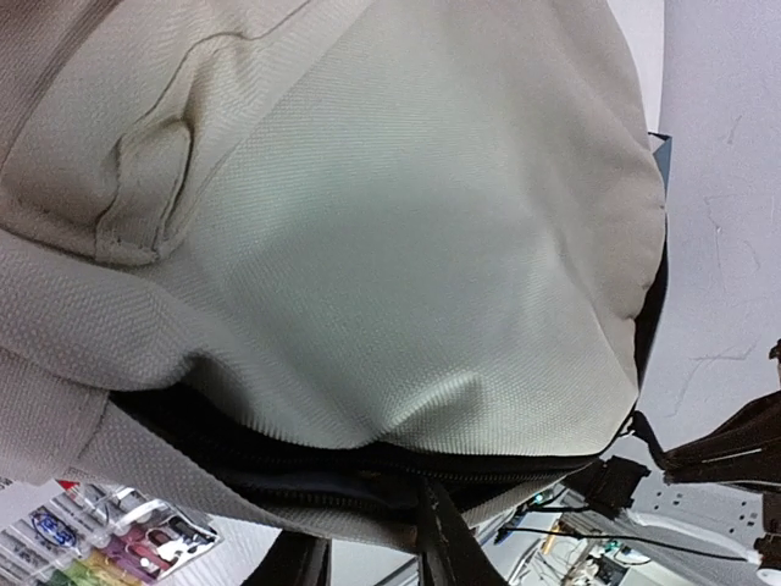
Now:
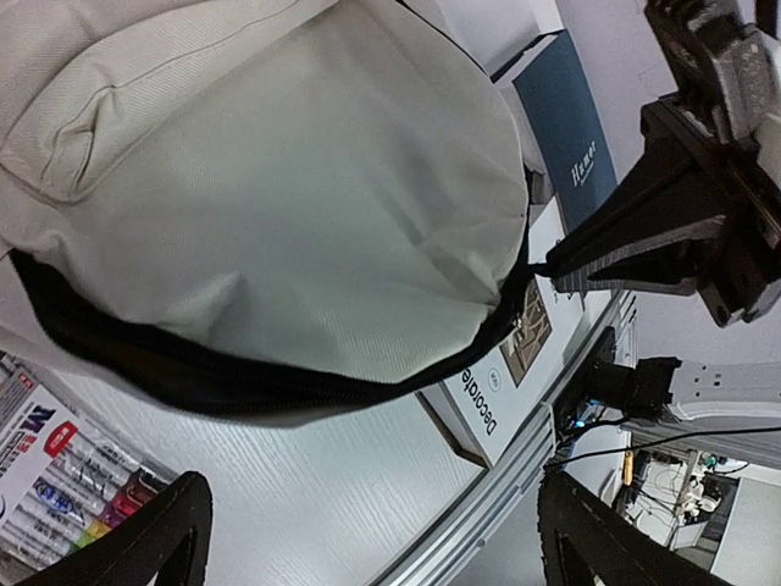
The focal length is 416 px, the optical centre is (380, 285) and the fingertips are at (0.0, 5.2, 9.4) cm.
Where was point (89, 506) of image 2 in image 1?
[93, 539]
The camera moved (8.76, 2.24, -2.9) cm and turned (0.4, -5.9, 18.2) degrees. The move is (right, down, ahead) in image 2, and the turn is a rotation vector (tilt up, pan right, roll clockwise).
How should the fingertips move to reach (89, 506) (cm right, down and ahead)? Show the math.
Match in image 1: (93, 539)
Lens distortion: too large to triangulate
Depth ≈ 16.5 cm
Right of the camera ≈ -15.7 cm
Down from the camera ≈ 11.9 cm
Offset = (right, down, depth) - fingertips = (-15.7, 11.9, 16.5) - (0.0, 5.2, 9.4) = (-15.7, 6.7, 7.1) cm
Is that point where the fingertips would close? no
